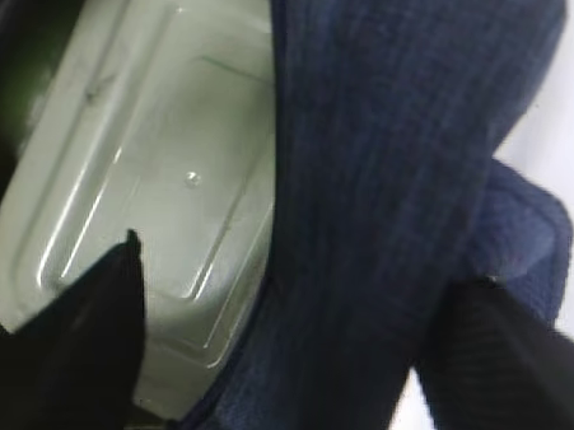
forward reach from the gripper tips to the lunch box at column 157, row 163: 6.3 cm
the lunch box at column 157, row 163 lateral position vs fingertips: Left 3.4 cm
